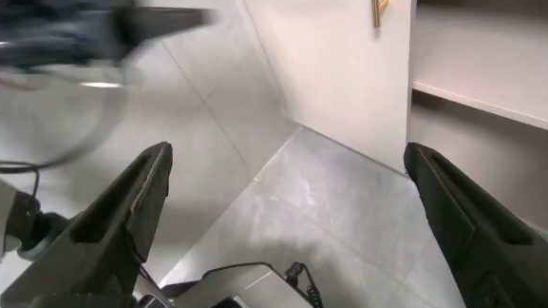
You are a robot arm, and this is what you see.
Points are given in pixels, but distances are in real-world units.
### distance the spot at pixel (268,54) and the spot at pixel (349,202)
Best guess: 48.8 centimetres.

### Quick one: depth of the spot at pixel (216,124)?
About 85.0 centimetres.

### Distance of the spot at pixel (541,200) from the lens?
Its depth is about 66.7 centimetres.

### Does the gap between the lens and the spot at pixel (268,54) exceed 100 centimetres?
no

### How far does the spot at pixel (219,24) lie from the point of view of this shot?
About 70.7 centimetres.

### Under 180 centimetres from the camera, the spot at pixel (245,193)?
yes

